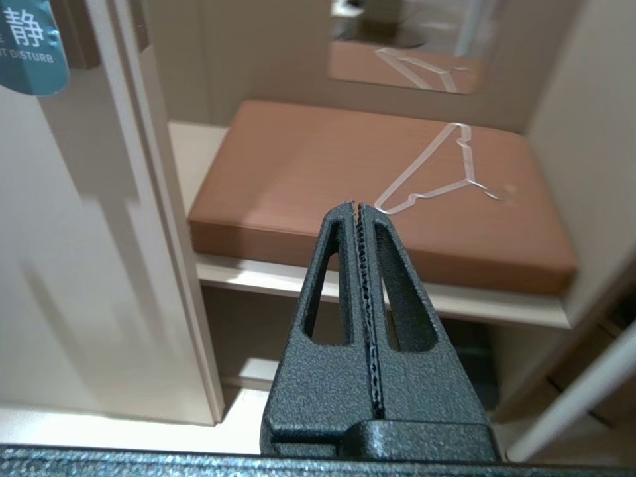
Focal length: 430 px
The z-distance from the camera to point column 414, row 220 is 771 mm.
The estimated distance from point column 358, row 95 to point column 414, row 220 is 401 mm.
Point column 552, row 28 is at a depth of 867 mm.
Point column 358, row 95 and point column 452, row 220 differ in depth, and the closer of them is point column 452, row 220.
